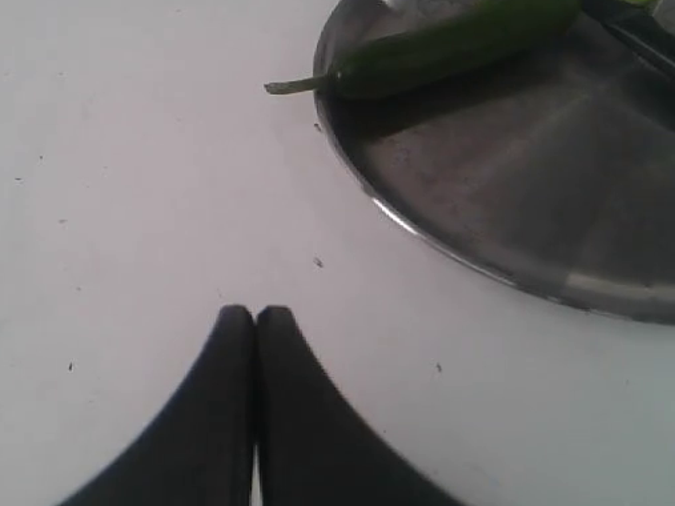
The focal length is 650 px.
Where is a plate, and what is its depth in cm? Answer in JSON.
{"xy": [529, 165], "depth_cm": 27.0}
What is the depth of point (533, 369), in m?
0.210
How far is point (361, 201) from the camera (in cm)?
26.1
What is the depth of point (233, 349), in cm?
9.7
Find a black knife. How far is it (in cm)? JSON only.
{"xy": [623, 19], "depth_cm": 31.5}
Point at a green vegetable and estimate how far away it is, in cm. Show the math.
Position in the image: (505, 25)
Edges: (323, 89), (577, 1)
Span in the image = √((577 - 323)² + (89 - 1)²) = 269 px
Real span ≈ 12.6 cm
Distance = focal length × real span / span in the image = 650 × 12.6 / 269 = 30.4 cm
